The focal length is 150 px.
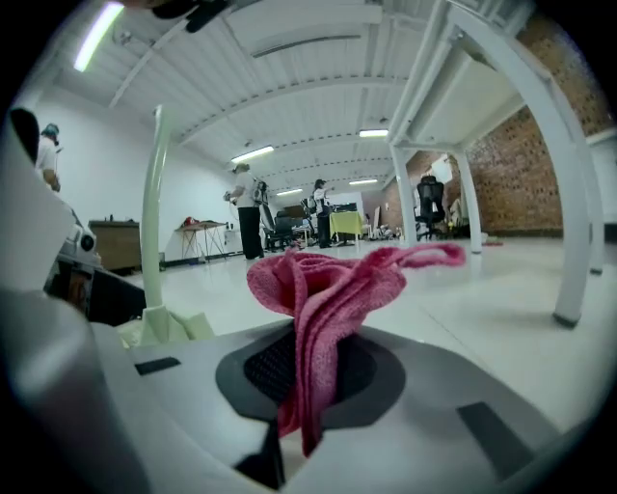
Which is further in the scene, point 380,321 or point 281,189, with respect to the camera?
point 281,189

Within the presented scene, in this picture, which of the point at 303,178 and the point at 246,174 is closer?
the point at 246,174

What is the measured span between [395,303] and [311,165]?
17.610 feet

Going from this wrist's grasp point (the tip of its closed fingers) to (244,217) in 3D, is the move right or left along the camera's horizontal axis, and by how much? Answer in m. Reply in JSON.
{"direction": "left", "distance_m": 0.986}

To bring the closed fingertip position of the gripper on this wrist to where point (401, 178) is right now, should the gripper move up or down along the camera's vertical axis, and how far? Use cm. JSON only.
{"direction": "up", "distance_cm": 44.1}

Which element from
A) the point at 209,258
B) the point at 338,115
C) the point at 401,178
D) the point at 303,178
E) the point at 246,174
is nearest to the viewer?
the point at 401,178

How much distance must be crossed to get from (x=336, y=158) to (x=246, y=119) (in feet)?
9.971

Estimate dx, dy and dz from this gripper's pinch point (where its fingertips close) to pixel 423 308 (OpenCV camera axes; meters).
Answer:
(0.247, 0.079, 0.151)

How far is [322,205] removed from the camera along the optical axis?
3052 millimetres

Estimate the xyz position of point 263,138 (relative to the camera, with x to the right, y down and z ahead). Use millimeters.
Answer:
(-1240, -2746, 3060)

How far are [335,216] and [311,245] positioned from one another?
2623 millimetres

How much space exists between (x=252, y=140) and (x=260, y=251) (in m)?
2.992

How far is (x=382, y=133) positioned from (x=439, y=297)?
3.743m

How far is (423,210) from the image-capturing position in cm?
208.2

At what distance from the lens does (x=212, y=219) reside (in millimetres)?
3409

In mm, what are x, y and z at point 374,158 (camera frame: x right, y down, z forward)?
(2120, -3064, 4349)

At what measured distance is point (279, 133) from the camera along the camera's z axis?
2.973 metres

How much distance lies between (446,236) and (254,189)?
3275 mm

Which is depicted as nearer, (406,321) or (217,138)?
(406,321)

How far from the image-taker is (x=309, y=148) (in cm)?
353.5

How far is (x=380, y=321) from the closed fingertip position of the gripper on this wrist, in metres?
0.220

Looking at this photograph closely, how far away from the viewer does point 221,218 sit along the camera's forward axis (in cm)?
371.5

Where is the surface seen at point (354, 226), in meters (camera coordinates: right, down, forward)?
(0.846, -0.437, 2.902)

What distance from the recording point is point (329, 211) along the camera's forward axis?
121.33 inches

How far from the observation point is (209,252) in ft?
10.622

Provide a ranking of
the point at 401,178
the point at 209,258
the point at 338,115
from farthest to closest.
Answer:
the point at 209,258, the point at 338,115, the point at 401,178

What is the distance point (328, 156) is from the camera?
13.906 ft
